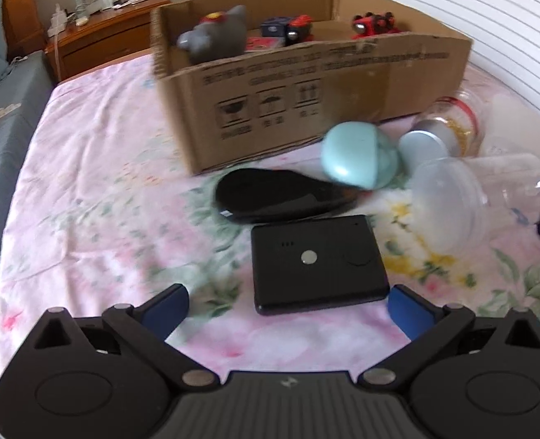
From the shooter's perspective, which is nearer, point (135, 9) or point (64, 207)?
point (64, 207)

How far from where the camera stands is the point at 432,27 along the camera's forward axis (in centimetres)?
22.4

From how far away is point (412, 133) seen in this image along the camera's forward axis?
17.5 cm

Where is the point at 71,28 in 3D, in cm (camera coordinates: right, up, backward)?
(-75.8, 69.9, -79.8)

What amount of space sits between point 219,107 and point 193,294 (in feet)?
0.351

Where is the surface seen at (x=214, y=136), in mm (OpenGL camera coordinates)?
(-35, 52, -186)

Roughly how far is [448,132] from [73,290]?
257 mm

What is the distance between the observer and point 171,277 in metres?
0.164

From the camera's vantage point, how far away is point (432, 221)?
154 millimetres

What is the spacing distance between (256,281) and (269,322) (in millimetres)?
22

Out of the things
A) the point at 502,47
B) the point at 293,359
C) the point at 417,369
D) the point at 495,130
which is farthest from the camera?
the point at 502,47

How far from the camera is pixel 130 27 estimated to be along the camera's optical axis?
0.841m

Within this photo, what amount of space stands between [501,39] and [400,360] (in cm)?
56.8

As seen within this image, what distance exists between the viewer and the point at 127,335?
3.15 inches

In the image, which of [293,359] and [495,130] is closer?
[293,359]

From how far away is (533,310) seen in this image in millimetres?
131

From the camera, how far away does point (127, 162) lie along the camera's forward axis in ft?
0.730

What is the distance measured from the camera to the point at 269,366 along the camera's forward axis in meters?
0.134

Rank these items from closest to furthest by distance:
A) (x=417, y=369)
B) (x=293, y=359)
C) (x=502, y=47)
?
(x=417, y=369) → (x=293, y=359) → (x=502, y=47)

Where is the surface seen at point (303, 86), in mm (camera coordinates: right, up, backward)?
(20, 84, -181)

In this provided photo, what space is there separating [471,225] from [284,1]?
0.374 meters

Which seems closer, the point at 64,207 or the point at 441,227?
the point at 441,227

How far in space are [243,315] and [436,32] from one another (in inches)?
11.56
